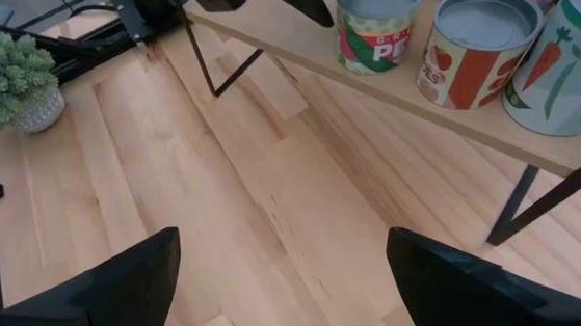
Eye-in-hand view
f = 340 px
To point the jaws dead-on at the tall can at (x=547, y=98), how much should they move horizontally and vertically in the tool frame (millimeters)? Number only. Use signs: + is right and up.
(183, 29)
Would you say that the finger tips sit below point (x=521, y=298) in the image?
no
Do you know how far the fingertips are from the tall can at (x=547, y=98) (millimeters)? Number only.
229
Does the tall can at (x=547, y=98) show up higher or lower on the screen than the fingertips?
higher
